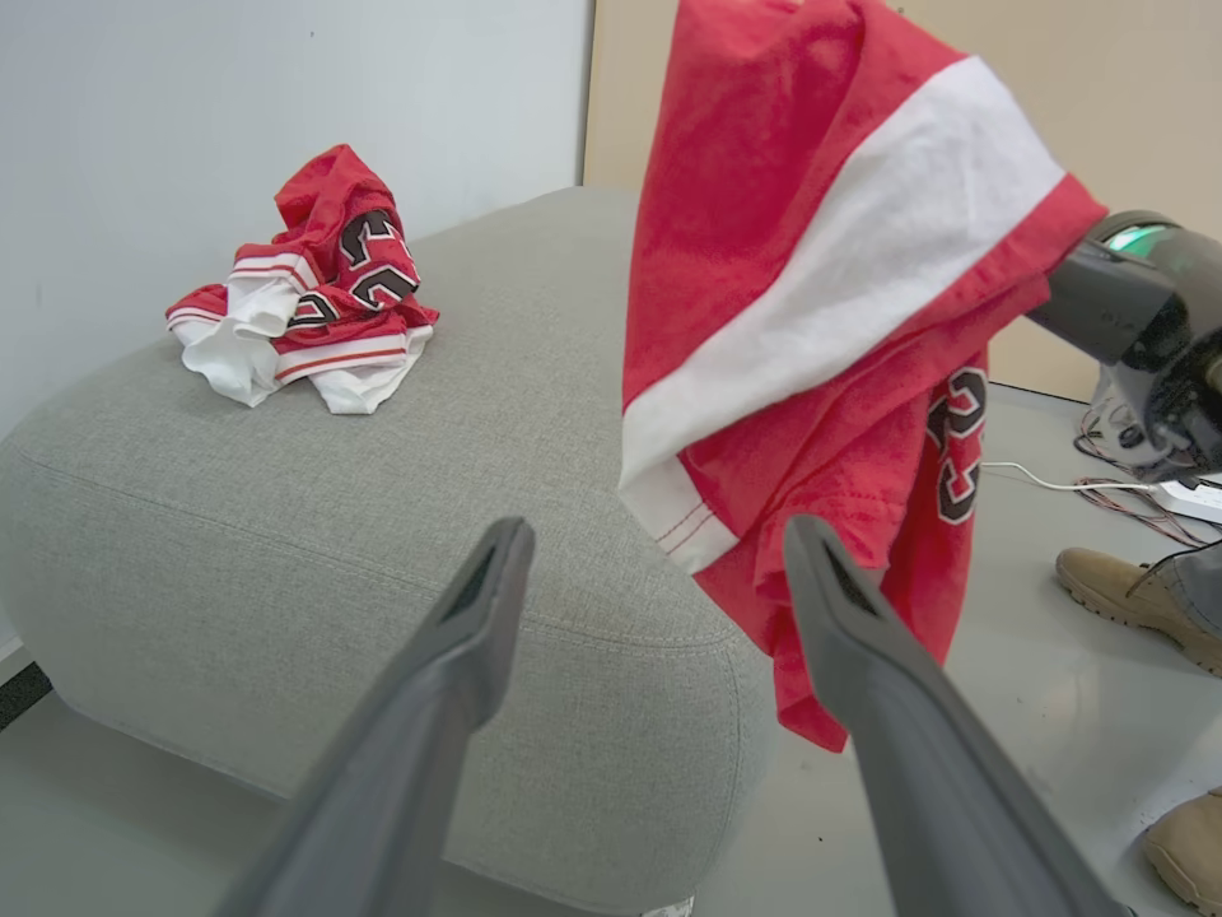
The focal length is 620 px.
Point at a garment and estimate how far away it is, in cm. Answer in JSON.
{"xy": [864, 214], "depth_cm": 14.5}
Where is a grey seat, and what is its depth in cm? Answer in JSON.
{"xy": [231, 539], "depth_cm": 35.1}
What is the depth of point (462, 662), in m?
0.078
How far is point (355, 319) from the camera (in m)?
0.426
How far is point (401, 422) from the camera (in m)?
0.406
